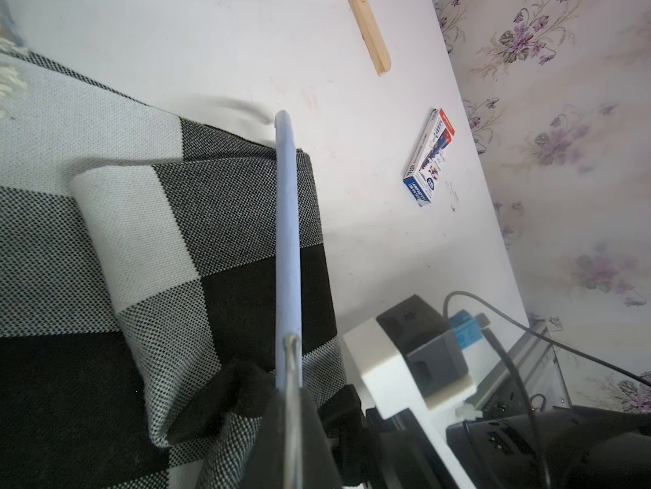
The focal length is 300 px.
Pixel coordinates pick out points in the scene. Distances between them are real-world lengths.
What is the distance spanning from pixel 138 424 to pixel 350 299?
198mm

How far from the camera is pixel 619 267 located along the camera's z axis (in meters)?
0.602

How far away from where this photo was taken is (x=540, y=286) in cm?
68.4

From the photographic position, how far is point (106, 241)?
0.156 meters

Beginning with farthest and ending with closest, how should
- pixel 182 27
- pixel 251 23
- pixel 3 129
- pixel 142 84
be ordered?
pixel 251 23, pixel 182 27, pixel 142 84, pixel 3 129

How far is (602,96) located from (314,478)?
76.6cm

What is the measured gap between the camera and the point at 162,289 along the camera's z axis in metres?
0.169

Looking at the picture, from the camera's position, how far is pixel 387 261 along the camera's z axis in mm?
356

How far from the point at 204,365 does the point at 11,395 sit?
91 millimetres

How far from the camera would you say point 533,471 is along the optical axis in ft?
0.596

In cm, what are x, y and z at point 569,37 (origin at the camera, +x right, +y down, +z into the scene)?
(44.4, -35.6, 58.6)

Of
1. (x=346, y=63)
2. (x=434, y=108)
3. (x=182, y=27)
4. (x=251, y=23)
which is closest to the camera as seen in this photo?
(x=182, y=27)

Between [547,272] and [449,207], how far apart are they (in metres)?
0.333

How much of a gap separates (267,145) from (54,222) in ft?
0.558

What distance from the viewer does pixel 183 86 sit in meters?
0.222

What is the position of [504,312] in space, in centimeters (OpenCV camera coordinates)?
(30.8, 11.0, 55.9)

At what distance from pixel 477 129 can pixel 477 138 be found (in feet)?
0.063

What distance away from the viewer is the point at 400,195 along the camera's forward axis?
15.92 inches

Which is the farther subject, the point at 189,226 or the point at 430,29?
the point at 430,29

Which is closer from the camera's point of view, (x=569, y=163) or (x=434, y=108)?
(x=434, y=108)

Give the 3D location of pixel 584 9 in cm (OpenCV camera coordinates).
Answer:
(45.4, -39.0, 56.6)

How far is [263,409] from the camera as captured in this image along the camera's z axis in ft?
0.547

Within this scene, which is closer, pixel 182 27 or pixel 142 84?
pixel 142 84
